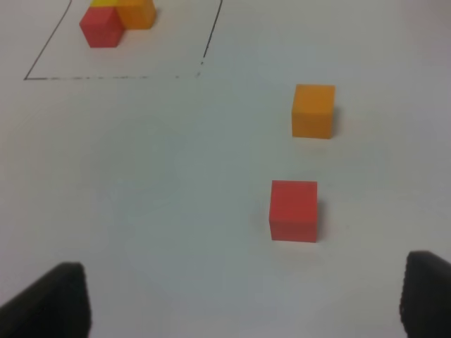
How far off is the red cube from the hand's fingertips? In centimetres, please. Round it. Answer: 25 centimeters
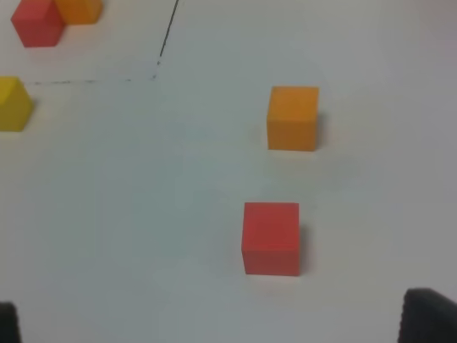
How far off is the orange cube at (294, 117) from the hand's fingertips? In centimetres, please. Round it. Answer: 33 centimeters
